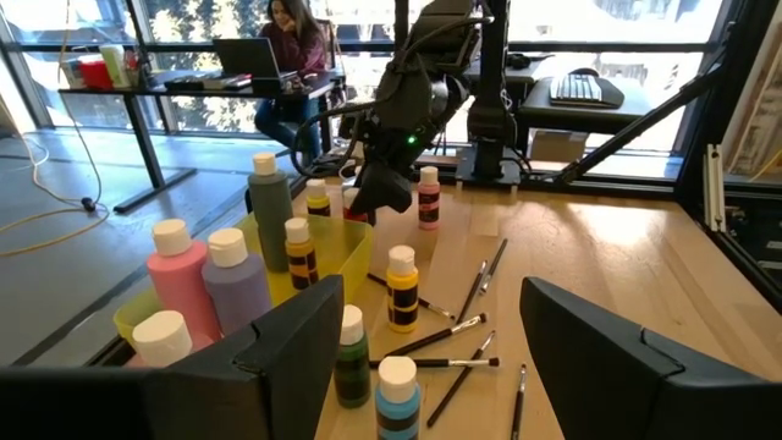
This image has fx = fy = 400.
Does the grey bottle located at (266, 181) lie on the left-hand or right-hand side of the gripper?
left
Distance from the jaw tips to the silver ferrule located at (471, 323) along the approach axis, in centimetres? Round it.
about 29 cm
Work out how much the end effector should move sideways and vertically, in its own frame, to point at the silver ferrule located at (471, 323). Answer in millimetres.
77 mm right / 207 mm down
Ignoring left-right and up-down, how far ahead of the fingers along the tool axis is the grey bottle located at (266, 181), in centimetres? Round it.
about 38 cm
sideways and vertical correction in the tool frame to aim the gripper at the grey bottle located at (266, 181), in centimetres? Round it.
17 cm left / 6 cm down
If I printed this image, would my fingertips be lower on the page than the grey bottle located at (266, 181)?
yes
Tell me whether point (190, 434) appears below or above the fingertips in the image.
below
